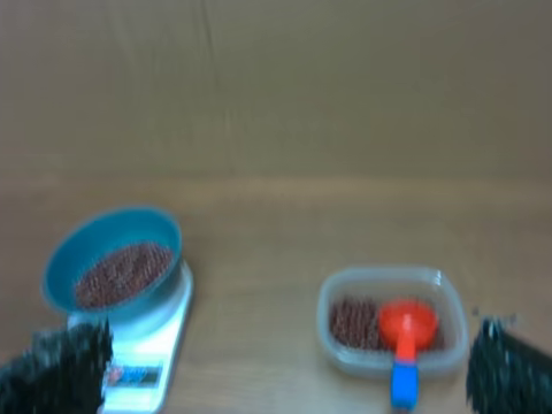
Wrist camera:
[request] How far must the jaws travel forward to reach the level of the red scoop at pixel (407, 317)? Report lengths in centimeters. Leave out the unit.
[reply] 26.1
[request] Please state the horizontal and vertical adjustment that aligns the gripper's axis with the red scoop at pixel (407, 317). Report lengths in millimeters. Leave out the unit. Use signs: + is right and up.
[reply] +128, -221
